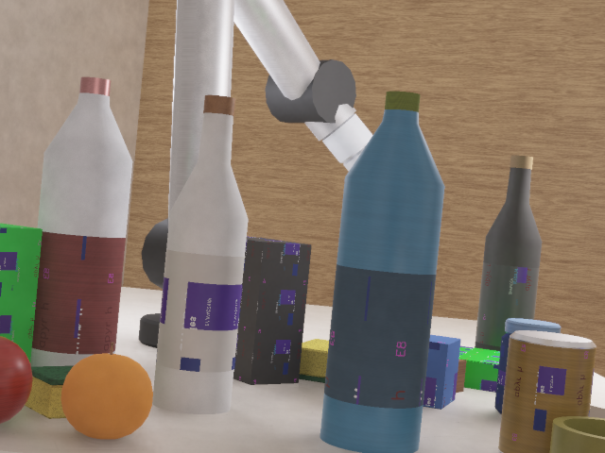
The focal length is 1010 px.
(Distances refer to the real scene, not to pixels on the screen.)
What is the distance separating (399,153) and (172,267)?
24.5cm

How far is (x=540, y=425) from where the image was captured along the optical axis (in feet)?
2.827

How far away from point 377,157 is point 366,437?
0.239m

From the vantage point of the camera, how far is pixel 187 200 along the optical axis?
94.5cm

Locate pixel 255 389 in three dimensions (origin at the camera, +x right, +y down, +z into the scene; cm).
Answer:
(-5.1, 17.8, 109.5)

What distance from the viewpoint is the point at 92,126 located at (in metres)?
0.976

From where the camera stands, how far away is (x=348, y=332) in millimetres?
863

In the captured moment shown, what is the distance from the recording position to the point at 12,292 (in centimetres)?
94.4

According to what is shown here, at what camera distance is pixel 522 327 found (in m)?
1.069

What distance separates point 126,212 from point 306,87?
24.62 inches

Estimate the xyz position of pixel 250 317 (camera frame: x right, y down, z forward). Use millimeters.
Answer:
(-59, 102, 1124)

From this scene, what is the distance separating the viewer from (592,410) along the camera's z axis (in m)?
1.129

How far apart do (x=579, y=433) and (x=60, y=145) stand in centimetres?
54.1

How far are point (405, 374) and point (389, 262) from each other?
0.096 m

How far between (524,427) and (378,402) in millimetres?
129

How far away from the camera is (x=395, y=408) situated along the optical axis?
2.806ft

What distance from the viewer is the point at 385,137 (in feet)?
2.860

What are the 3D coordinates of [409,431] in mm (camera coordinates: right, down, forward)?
(92, 176, 866)
